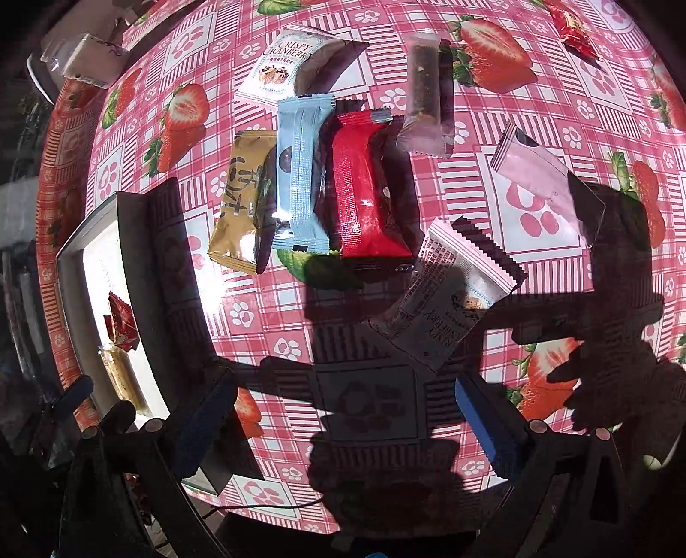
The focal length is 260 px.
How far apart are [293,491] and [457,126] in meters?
0.312

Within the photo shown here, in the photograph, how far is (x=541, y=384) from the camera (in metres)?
0.137

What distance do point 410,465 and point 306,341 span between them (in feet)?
0.406

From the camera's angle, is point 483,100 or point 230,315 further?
point 230,315

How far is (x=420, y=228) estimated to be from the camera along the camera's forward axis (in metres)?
0.136

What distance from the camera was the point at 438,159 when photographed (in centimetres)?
12.7

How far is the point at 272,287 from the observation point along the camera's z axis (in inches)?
6.28

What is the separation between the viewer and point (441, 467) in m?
0.161

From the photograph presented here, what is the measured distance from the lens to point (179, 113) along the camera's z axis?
150 mm

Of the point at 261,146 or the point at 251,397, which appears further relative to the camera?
the point at 251,397

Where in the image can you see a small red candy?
(573, 23)

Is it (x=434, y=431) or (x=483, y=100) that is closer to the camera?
(x=483, y=100)

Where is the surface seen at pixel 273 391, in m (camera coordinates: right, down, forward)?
(-0.051, 0.069, 0.174)

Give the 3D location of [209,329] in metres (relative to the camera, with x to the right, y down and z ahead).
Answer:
(-0.100, 0.026, 0.175)

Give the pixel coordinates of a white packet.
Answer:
[446,300]

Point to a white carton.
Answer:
(92,58)

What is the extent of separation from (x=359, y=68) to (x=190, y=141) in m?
0.134

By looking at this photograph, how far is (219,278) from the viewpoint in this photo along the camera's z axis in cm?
16.7

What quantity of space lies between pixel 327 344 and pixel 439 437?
10.3cm

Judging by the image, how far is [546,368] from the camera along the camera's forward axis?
0.135 metres
